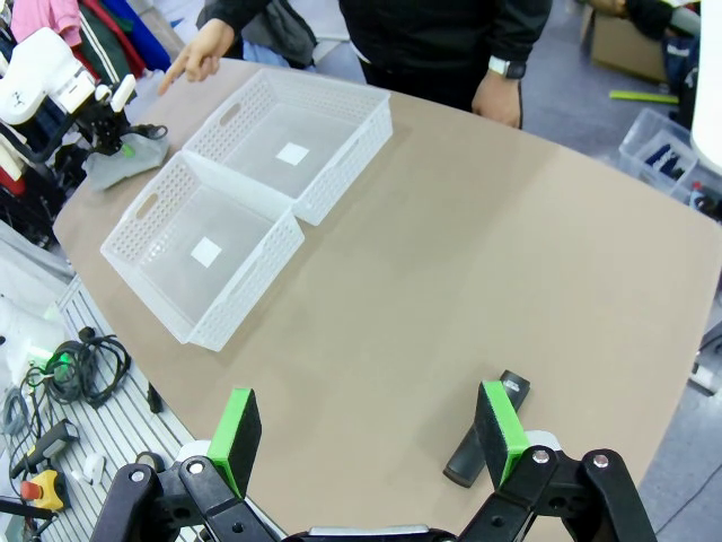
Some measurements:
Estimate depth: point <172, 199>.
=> Looks like 63.8 cm.
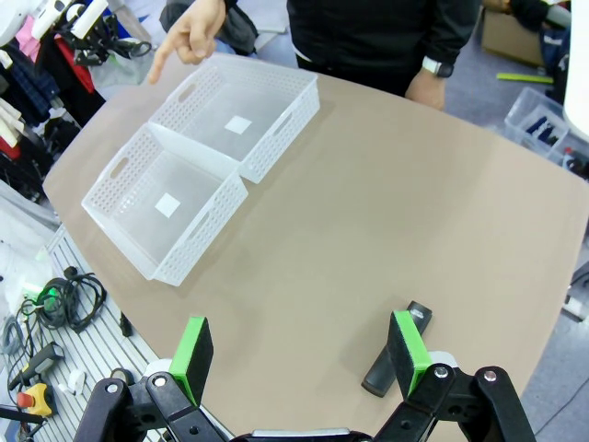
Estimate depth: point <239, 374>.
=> Looks like 42.2 cm.
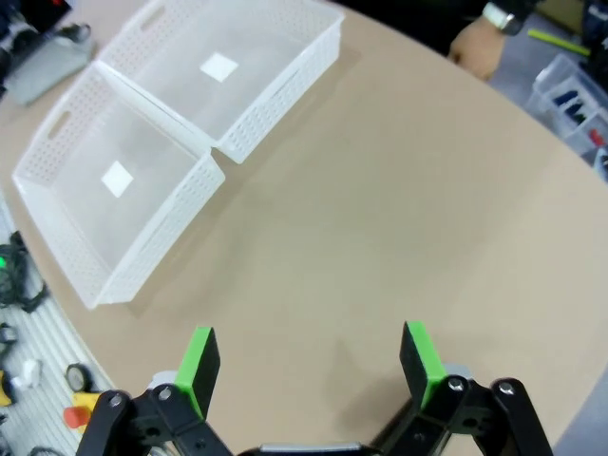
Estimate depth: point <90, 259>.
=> Looks like 38.9 cm.
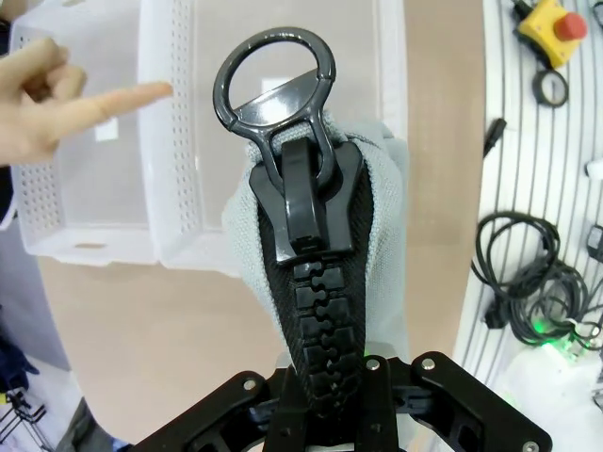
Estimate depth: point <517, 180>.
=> Looks like 43.1 cm.
